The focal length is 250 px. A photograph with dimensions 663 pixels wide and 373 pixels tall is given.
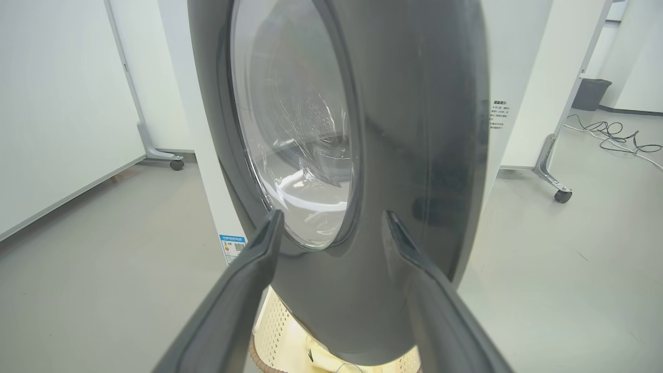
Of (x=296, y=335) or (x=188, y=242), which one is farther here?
(x=188, y=242)

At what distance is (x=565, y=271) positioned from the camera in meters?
0.69

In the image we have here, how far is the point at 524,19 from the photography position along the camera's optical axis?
34.5cm

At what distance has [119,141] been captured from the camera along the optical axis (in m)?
1.11

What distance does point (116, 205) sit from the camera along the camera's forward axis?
3.227 feet

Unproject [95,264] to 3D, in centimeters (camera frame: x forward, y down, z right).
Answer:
(71.4, 24.5, -67.4)

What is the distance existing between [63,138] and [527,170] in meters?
1.88

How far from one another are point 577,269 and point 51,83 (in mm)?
1759

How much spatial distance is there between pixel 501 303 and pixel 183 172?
4.367ft

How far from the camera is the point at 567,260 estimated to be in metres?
0.73

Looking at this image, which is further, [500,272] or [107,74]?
[107,74]

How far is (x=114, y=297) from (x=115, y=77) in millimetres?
928

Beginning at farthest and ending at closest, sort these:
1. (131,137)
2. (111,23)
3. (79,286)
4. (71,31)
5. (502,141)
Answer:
(131,137), (111,23), (71,31), (79,286), (502,141)

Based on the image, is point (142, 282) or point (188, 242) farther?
point (188, 242)

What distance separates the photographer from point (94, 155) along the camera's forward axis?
0.99m

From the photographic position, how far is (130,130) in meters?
1.16

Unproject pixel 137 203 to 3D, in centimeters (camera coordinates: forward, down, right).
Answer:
(100.1, 9.4, -75.9)

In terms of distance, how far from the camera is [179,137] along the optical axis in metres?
1.26

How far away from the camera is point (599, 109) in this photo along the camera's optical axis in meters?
2.51

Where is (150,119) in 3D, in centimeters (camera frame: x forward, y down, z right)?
(121.7, -29.3, -85.8)

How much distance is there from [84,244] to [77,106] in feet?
1.70

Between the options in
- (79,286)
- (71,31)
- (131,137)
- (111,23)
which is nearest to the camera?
(79,286)

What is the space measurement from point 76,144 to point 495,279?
1.47m
